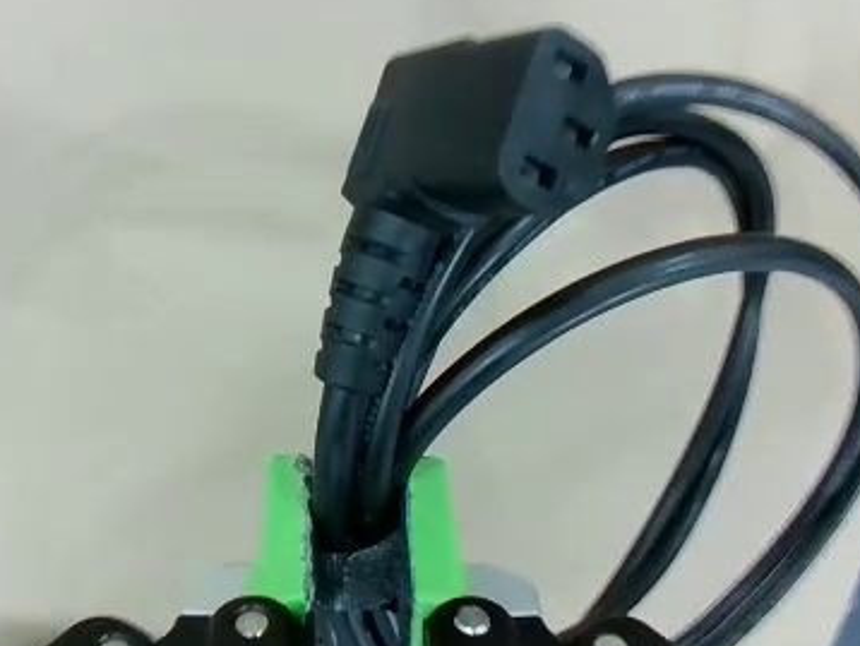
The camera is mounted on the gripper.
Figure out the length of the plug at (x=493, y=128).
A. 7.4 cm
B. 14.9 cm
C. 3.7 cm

C

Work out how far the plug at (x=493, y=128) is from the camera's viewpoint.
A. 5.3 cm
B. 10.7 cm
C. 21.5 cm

B

